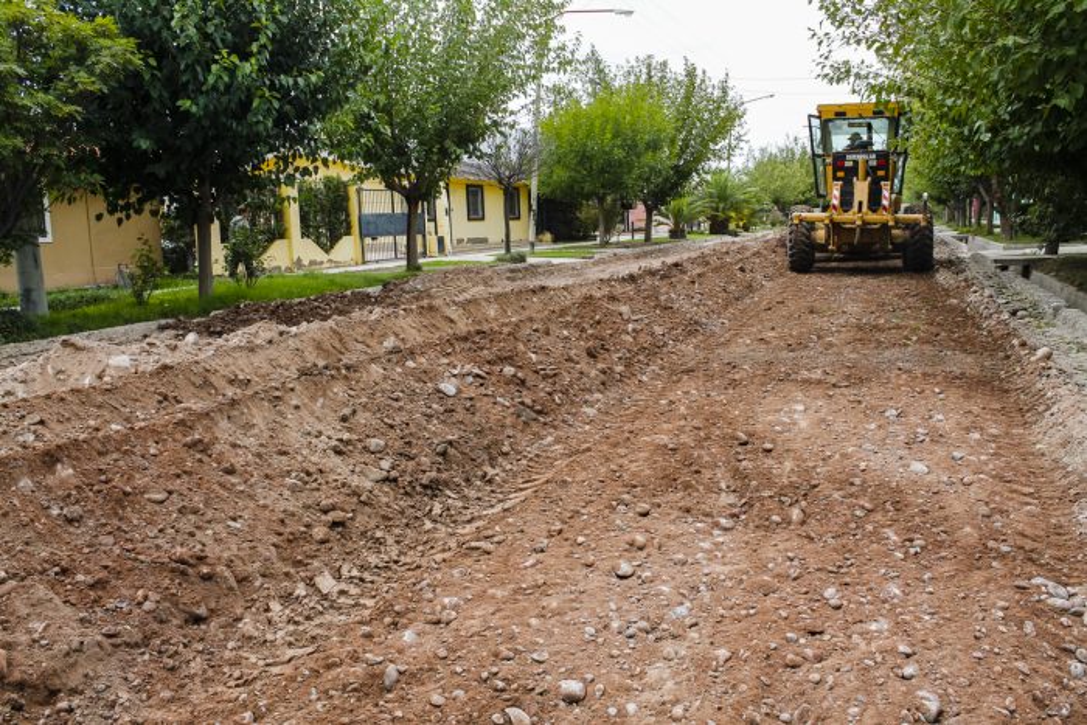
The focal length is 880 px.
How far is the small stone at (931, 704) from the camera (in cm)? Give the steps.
Edges: (929, 691), (929, 722)
Real size: about 10.2 cm
Size in the image = 722 - 691 = 31 px
Distance from the camera = focal length * real size / size in the image = 880 * 10.2 / 31 = 289.5 cm
